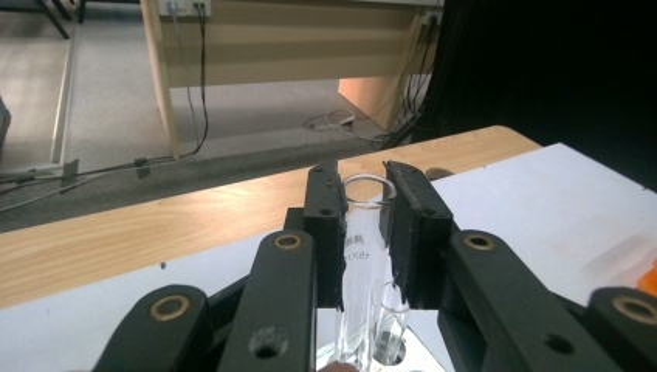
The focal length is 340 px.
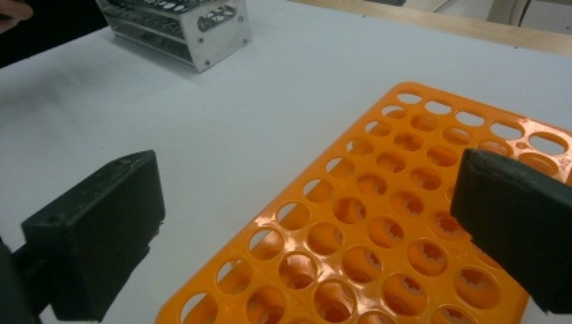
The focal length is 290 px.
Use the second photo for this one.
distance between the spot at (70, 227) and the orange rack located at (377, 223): 0.14 metres
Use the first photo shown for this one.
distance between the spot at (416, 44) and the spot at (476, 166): 1.41 metres
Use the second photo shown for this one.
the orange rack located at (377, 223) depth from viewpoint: 0.16 metres
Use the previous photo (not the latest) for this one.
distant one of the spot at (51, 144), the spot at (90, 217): The spot at (51, 144)
